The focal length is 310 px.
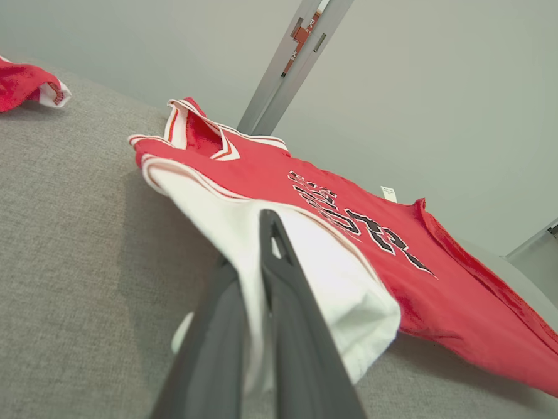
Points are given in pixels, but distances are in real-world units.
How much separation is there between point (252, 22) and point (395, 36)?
0.27m

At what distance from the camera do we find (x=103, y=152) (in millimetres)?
213

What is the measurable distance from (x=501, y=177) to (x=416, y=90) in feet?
1.27

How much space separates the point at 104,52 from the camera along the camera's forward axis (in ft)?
1.68

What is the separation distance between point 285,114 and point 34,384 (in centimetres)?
61.5

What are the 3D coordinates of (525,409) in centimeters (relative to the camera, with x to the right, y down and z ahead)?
(20.5, 16.6, 26.7)

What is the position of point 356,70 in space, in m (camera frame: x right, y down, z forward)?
(0.151, -0.273, 0.612)

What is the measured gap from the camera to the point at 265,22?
53.2cm

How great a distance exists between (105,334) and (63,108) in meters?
0.19

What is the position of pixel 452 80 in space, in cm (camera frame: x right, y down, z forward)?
(35.4, -26.6, 65.3)

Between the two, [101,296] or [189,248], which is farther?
[189,248]

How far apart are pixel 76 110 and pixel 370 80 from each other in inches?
21.80

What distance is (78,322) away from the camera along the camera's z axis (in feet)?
0.42

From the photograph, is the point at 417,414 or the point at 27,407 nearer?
the point at 27,407

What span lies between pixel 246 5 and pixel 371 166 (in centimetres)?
44.7

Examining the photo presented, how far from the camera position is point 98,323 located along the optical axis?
0.437 feet

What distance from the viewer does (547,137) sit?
0.79m

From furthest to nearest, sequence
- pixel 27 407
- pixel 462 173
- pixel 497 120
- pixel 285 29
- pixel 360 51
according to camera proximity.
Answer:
pixel 462 173
pixel 497 120
pixel 360 51
pixel 285 29
pixel 27 407

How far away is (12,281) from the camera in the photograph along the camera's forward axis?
0.408 feet

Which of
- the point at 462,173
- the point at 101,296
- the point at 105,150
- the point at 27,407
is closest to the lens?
the point at 27,407

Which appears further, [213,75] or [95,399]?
[213,75]

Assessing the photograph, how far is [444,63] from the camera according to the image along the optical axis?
0.63 m

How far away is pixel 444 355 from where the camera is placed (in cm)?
25.6
